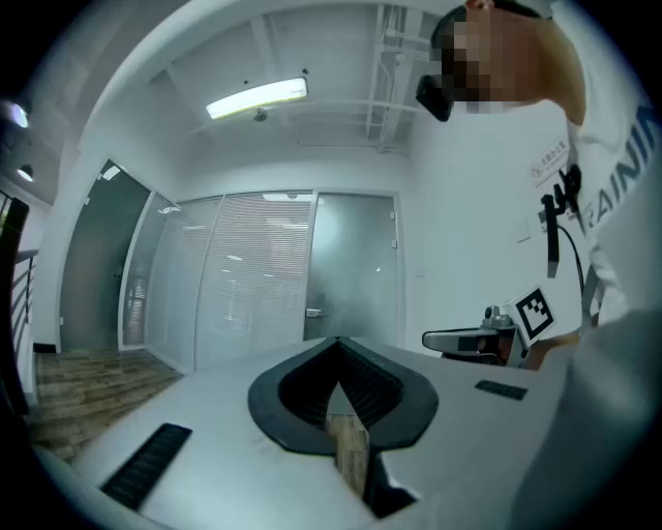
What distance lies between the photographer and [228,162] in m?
1.734

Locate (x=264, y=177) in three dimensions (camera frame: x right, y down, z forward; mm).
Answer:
(-807, -1015, 1637)

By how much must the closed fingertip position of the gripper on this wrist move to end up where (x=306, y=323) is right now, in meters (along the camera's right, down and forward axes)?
(-0.233, 0.482, 1.204)

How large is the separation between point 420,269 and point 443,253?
0.306m

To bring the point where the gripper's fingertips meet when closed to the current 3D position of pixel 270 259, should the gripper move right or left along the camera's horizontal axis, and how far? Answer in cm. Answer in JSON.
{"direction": "left", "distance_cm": 59.2}

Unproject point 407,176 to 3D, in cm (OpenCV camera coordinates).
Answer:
(89.2, -103.2, 162.2)

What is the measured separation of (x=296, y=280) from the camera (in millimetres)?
1373

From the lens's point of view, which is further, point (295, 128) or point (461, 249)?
point (295, 128)

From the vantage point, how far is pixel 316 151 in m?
1.723

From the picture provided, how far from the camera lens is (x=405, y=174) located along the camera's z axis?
5.348ft

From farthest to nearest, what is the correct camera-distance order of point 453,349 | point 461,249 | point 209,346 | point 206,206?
1. point 206,206
2. point 209,346
3. point 461,249
4. point 453,349

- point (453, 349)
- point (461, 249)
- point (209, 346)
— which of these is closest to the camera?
point (453, 349)

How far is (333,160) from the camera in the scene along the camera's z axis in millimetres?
1681

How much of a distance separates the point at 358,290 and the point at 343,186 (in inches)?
43.00

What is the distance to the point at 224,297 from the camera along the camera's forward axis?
4.406 feet

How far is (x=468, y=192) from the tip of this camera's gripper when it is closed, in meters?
1.227

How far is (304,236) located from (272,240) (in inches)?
12.62

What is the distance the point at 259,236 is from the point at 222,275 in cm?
54.9

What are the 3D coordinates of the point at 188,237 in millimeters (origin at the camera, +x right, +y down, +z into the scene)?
(-1744, -308, 1494)

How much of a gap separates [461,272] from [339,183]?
1.415 m

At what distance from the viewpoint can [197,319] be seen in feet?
4.236

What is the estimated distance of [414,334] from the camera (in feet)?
3.993

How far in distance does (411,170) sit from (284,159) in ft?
5.144

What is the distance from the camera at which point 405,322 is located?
1.247 m

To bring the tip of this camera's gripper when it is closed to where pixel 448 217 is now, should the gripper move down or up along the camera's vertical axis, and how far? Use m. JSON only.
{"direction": "up", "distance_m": 0.401}

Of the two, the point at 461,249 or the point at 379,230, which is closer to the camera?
the point at 461,249

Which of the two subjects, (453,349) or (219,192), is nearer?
(453,349)
